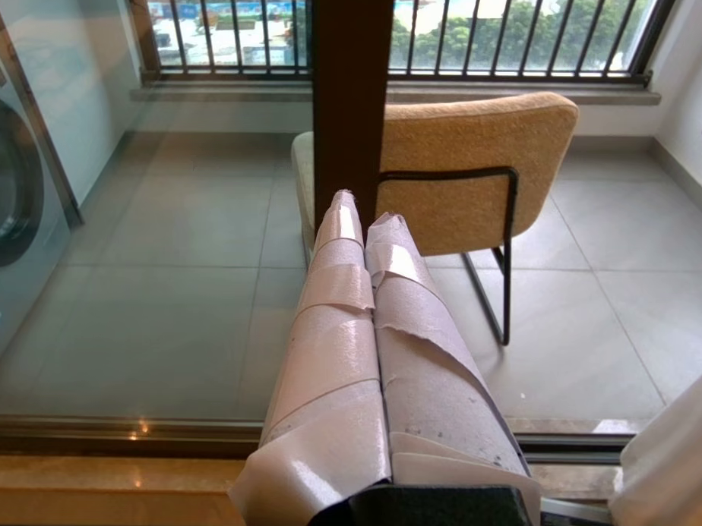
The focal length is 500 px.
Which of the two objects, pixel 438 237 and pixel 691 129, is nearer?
pixel 438 237

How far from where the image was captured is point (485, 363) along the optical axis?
1.549m

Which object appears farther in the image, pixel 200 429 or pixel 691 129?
pixel 691 129

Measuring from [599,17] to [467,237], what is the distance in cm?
150.8

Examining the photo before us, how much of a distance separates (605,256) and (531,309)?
42.5 centimetres

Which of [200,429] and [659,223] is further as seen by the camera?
[659,223]

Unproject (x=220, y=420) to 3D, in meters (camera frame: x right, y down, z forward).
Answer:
(-0.317, 0.384, 1.165)

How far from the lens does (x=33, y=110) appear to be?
1.986ft

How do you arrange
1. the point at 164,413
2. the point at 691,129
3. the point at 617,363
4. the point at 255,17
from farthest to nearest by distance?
the point at 691,129 → the point at 617,363 → the point at 164,413 → the point at 255,17

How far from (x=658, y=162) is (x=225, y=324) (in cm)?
222.1

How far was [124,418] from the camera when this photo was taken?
1.138m

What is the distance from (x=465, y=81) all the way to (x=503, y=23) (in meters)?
0.280

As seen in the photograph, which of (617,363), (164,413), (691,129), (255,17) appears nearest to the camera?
(255,17)

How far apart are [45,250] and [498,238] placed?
3.411 feet

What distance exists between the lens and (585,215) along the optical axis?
6.657ft

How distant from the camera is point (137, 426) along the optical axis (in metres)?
1.148

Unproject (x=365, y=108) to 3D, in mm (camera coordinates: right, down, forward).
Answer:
(17, -188, 605)

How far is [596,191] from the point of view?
213.5 cm

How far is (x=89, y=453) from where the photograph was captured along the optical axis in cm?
115.3

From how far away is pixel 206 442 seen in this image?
116.4 cm

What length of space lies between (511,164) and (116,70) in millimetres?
821

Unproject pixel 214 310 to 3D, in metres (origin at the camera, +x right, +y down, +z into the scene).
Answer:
(-0.250, 0.089, 0.883)

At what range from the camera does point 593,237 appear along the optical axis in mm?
1941
